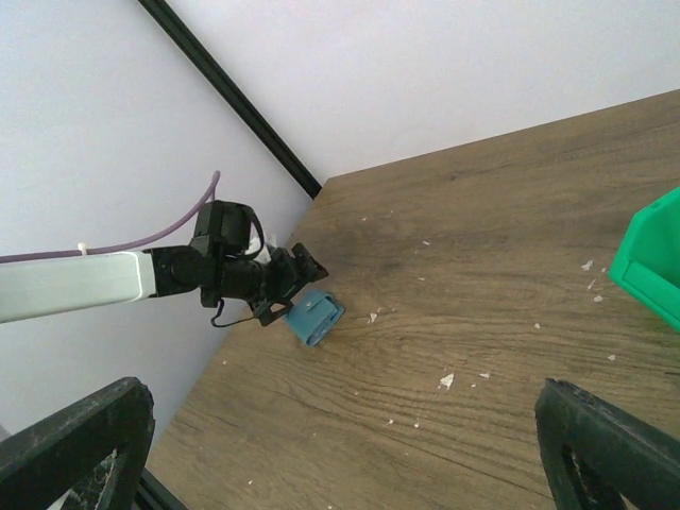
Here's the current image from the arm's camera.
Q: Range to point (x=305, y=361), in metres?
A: 0.619 m
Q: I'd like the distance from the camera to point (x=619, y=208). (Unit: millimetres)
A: 462 mm
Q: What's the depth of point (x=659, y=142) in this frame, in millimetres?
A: 490 mm
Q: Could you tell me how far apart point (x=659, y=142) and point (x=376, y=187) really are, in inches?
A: 18.3 in
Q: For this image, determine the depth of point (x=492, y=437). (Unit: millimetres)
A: 386 mm
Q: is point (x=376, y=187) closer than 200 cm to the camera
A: Yes
